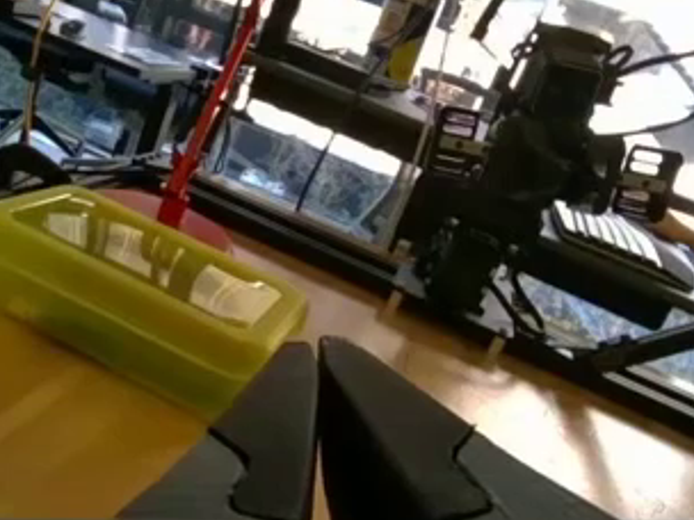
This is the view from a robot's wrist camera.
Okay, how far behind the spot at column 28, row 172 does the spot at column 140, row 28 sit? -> 237.3 cm
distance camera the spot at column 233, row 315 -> 51.9 cm
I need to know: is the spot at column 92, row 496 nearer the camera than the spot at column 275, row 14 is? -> yes
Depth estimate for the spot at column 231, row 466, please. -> 6.6 cm
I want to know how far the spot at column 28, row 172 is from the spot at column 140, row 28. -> 260.4 cm
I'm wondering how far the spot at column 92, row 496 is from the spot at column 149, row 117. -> 207.1 cm
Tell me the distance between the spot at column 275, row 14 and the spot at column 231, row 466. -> 118.0 cm
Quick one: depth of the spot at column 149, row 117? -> 227.2 cm
